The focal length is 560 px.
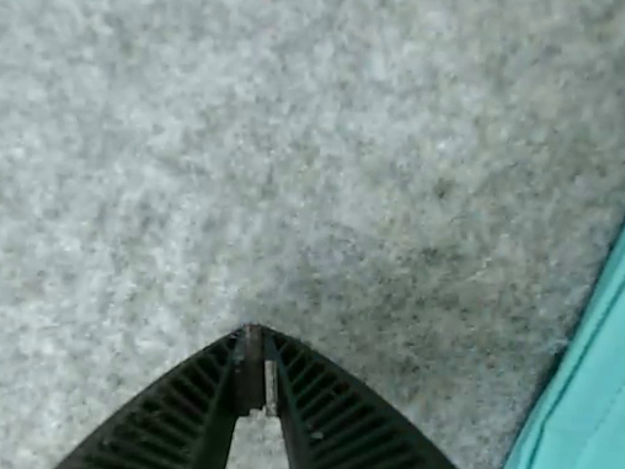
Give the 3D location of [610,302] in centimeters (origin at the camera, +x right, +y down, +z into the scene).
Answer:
(6.1, 1.4, 11.7)

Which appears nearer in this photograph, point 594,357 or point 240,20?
point 240,20

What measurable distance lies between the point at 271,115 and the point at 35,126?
43 mm

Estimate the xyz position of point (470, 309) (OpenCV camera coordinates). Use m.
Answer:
(0.033, 0.016, 0.118)

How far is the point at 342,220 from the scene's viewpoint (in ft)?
0.362

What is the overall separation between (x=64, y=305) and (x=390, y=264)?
0.221 ft

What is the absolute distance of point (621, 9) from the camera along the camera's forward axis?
0.331 ft

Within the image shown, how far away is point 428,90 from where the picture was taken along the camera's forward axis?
10.3 centimetres

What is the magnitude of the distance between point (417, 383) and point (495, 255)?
3.3cm

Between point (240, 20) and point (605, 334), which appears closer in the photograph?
point (240, 20)

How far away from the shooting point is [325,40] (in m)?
0.099

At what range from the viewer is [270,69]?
0.329ft

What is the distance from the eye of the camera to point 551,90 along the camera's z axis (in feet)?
0.343

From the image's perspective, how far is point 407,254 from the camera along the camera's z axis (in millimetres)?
113

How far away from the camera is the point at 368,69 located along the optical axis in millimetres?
101

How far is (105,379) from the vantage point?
4.68 inches

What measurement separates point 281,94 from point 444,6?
3.1 centimetres

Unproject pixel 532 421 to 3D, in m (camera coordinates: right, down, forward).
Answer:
(0.049, 0.042, 0.127)

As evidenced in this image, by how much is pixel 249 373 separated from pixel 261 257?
0.078ft
